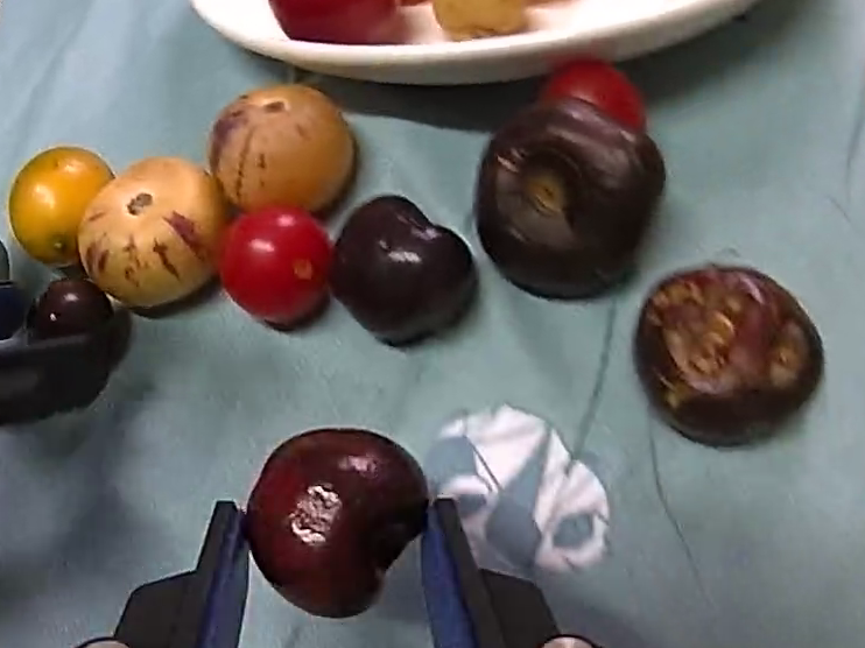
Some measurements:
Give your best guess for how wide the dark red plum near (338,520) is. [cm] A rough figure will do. 3 cm
